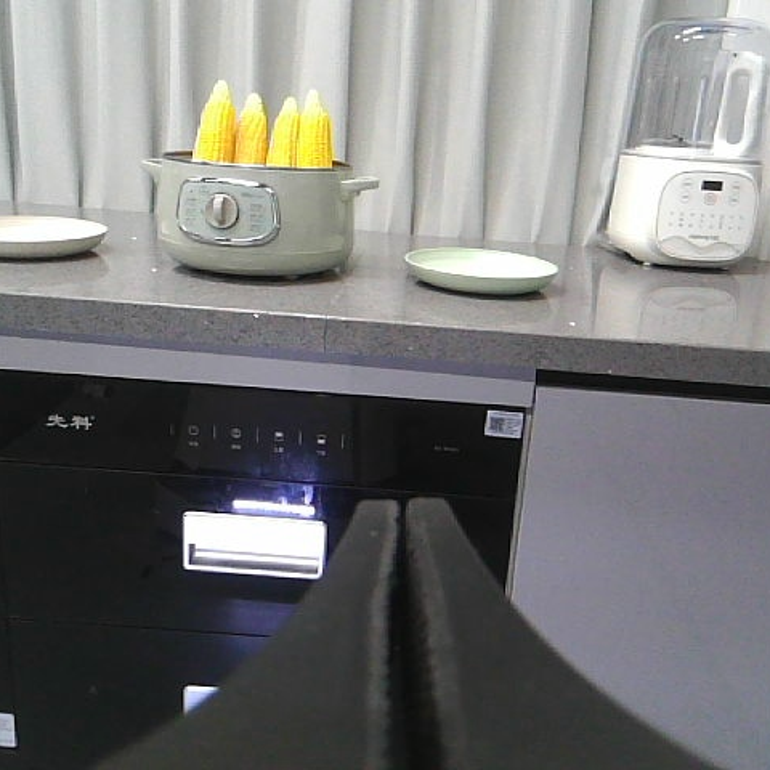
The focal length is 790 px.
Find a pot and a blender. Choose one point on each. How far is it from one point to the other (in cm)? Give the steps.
Pot: pixel (230, 217), depth ≈ 89.8 cm
Blender: pixel (688, 169), depth ≈ 117.9 cm
Offset across the image ≈ 62.7 cm
Depth offset = 117.9 − 89.8 = 28.1 cm
Straight-line distance = √(offset across the image² + depth offset²) = √(62.7² + 28.1²) = 68.7 cm
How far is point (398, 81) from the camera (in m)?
1.353
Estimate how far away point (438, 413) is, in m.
0.865
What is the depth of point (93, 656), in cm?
99.9
